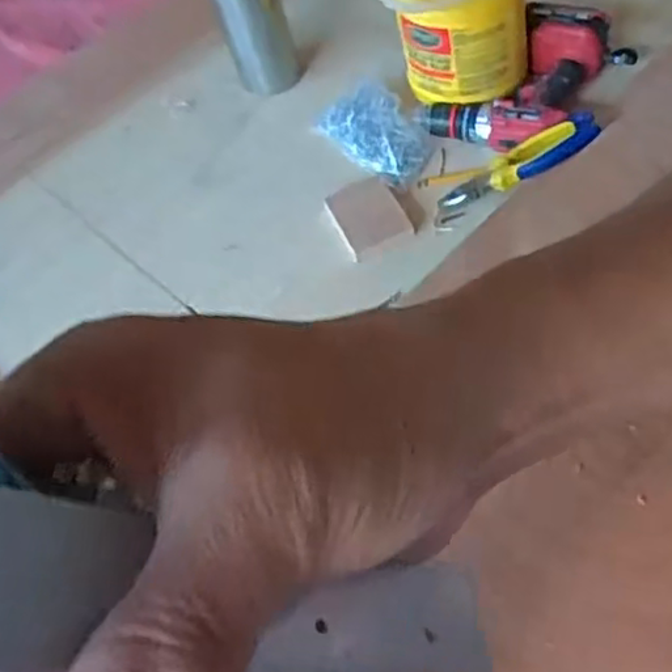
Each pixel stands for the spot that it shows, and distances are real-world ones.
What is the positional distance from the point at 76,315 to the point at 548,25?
2.320ft

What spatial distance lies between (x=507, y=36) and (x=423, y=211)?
0.23 meters

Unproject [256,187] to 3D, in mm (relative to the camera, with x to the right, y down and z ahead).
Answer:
(-99, -192, 1060)

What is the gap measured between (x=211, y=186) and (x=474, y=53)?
1.233ft

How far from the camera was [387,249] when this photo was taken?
96.6cm

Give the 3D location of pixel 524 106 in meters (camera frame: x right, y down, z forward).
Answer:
(0.234, -0.284, 0.972)

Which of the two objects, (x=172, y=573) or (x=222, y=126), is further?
(x=222, y=126)

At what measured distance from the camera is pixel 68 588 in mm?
149

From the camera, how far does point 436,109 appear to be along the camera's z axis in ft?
3.29

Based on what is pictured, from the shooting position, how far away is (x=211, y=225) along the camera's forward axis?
3.413 ft

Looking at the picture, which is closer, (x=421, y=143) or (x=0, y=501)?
(x=0, y=501)

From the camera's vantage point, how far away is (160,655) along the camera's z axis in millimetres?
131

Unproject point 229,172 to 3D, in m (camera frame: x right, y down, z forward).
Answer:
(-0.135, -0.216, 1.082)

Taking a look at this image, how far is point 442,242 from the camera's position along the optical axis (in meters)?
0.96

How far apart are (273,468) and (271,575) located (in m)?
0.02

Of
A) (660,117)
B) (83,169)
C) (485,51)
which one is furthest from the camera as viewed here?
(83,169)

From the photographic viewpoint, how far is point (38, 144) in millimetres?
1220

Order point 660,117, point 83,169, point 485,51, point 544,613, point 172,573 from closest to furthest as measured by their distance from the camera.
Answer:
point 172,573 < point 544,613 < point 660,117 < point 485,51 < point 83,169

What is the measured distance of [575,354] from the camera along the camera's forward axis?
22.5 centimetres

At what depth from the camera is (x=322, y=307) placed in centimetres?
95.2

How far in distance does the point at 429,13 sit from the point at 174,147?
0.40 m

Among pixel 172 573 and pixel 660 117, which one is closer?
pixel 172 573

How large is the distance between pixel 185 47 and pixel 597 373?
114.3 centimetres
